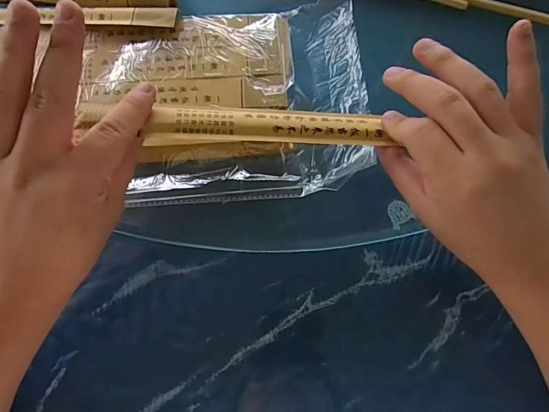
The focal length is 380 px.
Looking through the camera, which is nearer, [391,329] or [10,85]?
[10,85]

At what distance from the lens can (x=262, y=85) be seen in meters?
0.309

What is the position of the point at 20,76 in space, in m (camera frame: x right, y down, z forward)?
(-0.131, -0.067, 0.197)

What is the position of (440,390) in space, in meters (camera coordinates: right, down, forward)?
(0.132, 0.146, 0.303)

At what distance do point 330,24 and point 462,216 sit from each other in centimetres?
20.8

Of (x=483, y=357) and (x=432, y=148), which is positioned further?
(x=483, y=357)

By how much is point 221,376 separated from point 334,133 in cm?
20.9

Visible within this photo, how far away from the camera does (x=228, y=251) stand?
334 mm

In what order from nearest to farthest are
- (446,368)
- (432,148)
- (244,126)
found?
(432,148)
(244,126)
(446,368)

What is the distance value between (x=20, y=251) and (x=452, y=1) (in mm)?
409

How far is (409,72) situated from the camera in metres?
0.249

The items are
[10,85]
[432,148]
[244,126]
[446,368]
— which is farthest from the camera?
[446,368]

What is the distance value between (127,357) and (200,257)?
0.098 meters

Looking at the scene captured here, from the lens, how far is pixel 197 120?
0.252 metres

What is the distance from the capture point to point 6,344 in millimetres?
238

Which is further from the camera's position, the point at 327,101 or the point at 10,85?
the point at 327,101

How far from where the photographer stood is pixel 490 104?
224 millimetres

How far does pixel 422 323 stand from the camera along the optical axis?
0.317 metres

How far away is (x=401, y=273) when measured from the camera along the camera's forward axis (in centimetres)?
32.9

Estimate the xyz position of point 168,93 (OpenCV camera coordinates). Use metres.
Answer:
(-0.088, -0.093, 0.316)

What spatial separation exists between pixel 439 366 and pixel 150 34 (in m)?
0.369

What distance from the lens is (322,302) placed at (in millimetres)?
322

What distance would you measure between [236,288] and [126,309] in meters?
0.094
